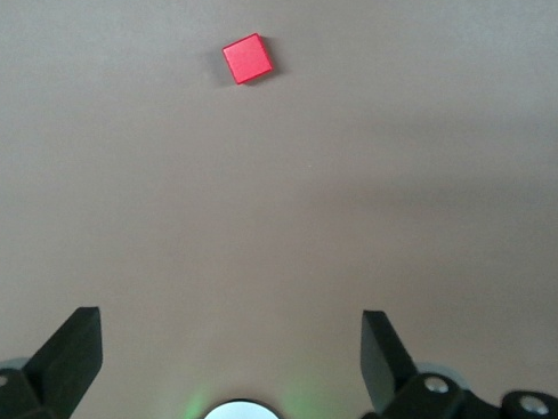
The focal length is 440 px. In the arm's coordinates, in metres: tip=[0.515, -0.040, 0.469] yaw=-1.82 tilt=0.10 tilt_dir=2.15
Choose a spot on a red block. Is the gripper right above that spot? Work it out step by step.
Red block: at (248, 58)
Where the gripper would land: (275, 161)
Error right in the image ≈ -0.029 m
Error up in the image ≈ 0.137 m
Image right, in the arm's axes = (cos(yaw), sin(yaw)) = (cos(-1.82), sin(-1.82)) = (-0.247, -0.969)
Image up, in the arm's axes = (-sin(yaw), cos(yaw)) = (0.969, -0.247)
Move = error right * image right + error up * image up = -0.029 * (-0.247, -0.969) + 0.137 * (0.969, -0.247) = (0.140, -0.006) m
Goal = tip + move = (0.515, -0.040) + (0.140, -0.006) = (0.655, -0.046) m
Length of the move = sqrt(0.140^2 + (-0.006)^2) = 0.140 m
Lined up (within 0.02 m)? 0.140 >= 0.02, so no
